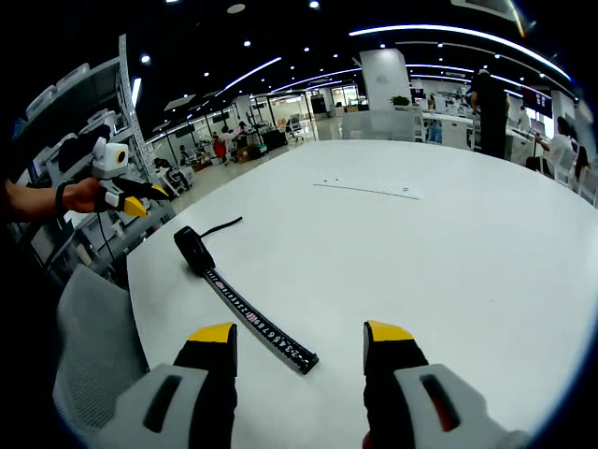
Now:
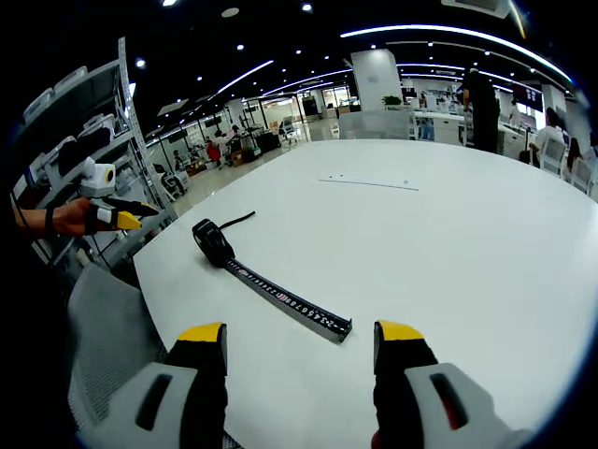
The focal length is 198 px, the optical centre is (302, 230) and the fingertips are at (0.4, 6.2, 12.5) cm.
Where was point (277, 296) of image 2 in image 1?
[246, 315]
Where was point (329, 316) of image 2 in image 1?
[294, 345]
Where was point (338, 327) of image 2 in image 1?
[302, 358]
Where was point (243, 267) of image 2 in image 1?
[220, 279]
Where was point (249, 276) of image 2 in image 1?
[224, 290]
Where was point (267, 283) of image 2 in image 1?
[240, 300]
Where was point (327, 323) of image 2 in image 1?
[292, 352]
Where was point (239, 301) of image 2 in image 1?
[214, 315]
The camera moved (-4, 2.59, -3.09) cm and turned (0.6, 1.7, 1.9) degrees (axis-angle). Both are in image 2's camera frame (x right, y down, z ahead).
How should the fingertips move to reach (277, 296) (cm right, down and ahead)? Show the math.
Same point in image 1: (246, 315)
Lens distortion: too large to triangulate
Depth by eye ≈ 26.2 cm
Right of the camera ≈ -3.5 cm
Down from the camera ≈ 9.0 cm
Offset = (right, down, depth) - fingertips = (-3.5, 9.0, 26.2) - (0.4, 6.2, 12.5) = (-3.9, 2.8, 13.7) cm
Is that point where the fingertips would close? no
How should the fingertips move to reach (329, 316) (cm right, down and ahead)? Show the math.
Same point in image 1: (294, 345)
Lens distortion: noticeable, but triangulation still works here
With the camera's turn undone = (294, 345) rotated by (-0.6, -1.7, -1.9) degrees = (292, 348)
Parallax in x = 292 - 329 = -37 px
Pixels from centre = 292 - 302 = -10 px
Depth = (focal length × move right - pixels from centre × move ahead) / parallax = (198 × (-4) - (-10) × (-3.09)) / (-37) = (-792 - 30.9) / (-37) = -822.9 / (-37) = 22.2 cm
Right of the camera ≈ 3.2 cm
Down from the camera ≈ 10.3 cm
Offset = (right, down, depth) - fingertips = (3.2, 10.3, 22.2) - (0.4, 6.2, 12.5) = (2.8, 4.1, 9.7) cm
Is that point where the fingertips would close? no
